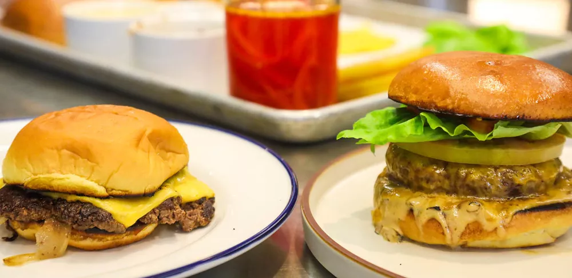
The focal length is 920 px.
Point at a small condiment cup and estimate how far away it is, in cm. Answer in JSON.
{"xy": [183, 47], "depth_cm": 73.7}
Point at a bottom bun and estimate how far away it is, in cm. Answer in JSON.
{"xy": [89, 237], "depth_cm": 50.7}
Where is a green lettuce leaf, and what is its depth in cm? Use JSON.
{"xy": [474, 38], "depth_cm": 83.8}
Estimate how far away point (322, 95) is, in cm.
71.3
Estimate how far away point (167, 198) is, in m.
0.52
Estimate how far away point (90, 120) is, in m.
0.52
